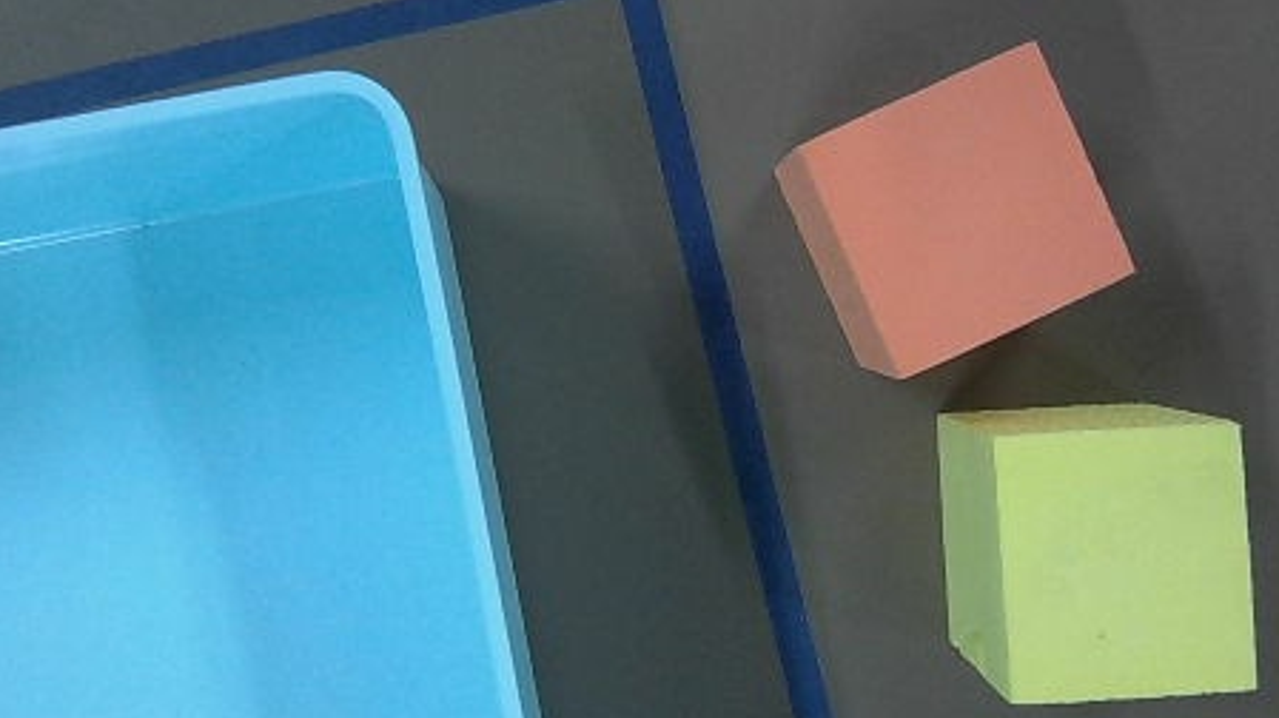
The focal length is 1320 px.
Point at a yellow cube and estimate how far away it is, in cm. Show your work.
Position in the image: (1098, 551)
Edges: (945, 562), (1249, 545)
Span in the image = sqrt((1249 - 945)^2 + (562 - 545)^2) = 304 px
True span: about 7.9 cm
Depth = focal length * true span / span in the image = 1320 * 7.9 / 304 = 34.3 cm
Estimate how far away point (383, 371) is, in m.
0.362
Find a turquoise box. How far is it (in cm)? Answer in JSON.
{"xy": [135, 525], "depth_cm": 35.6}
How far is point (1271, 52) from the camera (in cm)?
37.7
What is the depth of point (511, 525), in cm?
36.4
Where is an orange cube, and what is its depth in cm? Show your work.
Position in the image: (958, 206)
Edges: (900, 97), (1006, 333)
Span in the image = sqrt((1006 - 900)^2 + (333 - 97)^2) = 259 px
True span: about 6.2 cm
Depth = focal length * true span / span in the image = 1320 * 6.2 / 259 = 31.6 cm
